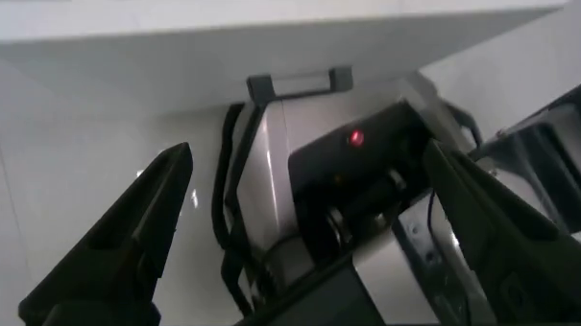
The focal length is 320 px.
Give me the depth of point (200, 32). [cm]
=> I'd estimate 16.4 centimeters.
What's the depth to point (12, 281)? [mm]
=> About 585 millimeters from the camera.
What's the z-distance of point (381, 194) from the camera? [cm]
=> Close to 63.0 centimeters.
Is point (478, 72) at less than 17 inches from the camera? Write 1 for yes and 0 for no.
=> 0
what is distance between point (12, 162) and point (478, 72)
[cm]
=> 111.3 centimeters or so.
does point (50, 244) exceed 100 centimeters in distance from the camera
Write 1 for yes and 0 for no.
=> 0
